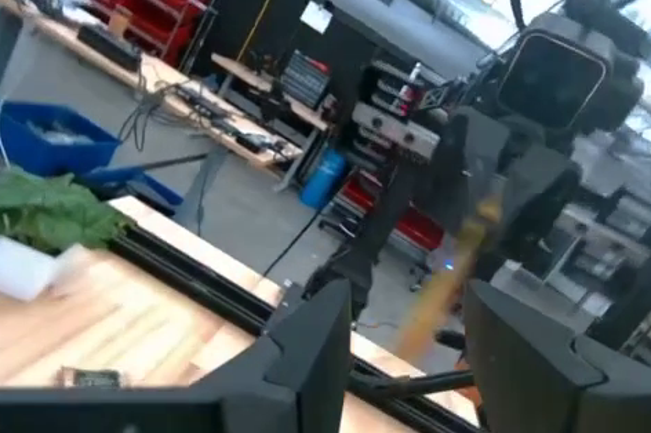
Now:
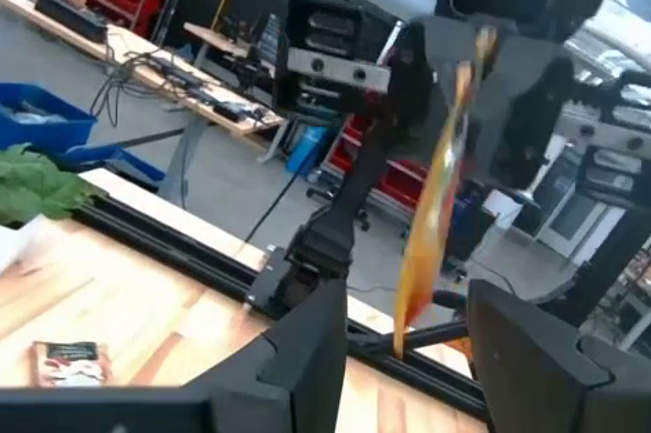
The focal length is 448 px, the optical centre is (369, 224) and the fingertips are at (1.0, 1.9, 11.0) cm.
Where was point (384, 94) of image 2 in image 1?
[426, 160]
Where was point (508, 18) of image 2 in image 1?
[537, 123]
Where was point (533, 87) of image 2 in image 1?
[544, 190]
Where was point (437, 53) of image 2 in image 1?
[475, 146]
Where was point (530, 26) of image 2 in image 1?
[555, 130]
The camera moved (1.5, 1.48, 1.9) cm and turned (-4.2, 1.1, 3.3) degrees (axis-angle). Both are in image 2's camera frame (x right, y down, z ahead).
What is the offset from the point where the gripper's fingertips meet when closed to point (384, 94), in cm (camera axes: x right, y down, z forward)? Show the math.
Match in image 1: (426, 160)
Lens distortion: small
With the camera's turn undone = (426, 160) rotated by (4.2, -1.1, -3.3) degrees = (413, 123)
Disparity in x = 413 - 384 = 29 px
Pixels from centre = 413 - 369 = 44 px
Depth = (focal length × move right - pixels from centre × move ahead) / disparity = (448 × 1.5 - 44 × 1.9) / 29 = (672 - 83.6) / 29 = 588.4 / 29 = 20.3 cm
Right of the camera = (x - centre x) × depth / focal length = (384 - 369) × 20.3 / 448 = 0.7 cm
Down from the camera = (y - centre y) × depth / focal length = (94 - 224) × 20.3 / 448 = -5.9 cm
From the fingertips = (right, down, depth) - fingertips = (0.7, -5.9, 20.3) - (1.0, 1.9, 11.0) = (-0.3, -7.8, 9.3) cm
Between the fingers? no
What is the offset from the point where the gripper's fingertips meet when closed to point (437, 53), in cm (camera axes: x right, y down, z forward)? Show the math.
Match in image 1: (475, 146)
Lens distortion: small
With the camera's turn undone = (475, 146) rotated by (4.2, -1.1, -3.3) degrees = (462, 106)
Disparity in y = 106 - 53 = 53 px
Pixels from centre = 106 - 224 = -118 px
Depth = (focal length × move down - pixels from centre × move ahead) / disparity = (448 × 1.48 - (-118) × 1.9) / 53 = (663.04 - (-224.2)) / 53 = 887.24 / 53 = 16.7 cm
Right of the camera = (x - centre x) × depth / focal length = (437 - 369) × 16.7 / 448 = 2.5 cm
Down from the camera = (y - centre y) × depth / focal length = (53 - 224) × 16.7 / 448 = -6.4 cm
From the fingertips = (right, down, depth) - fingertips = (2.5, -6.4, 16.7) - (1.0, 1.9, 11.0) = (1.5, -8.3, 5.7) cm
Between the fingers? no
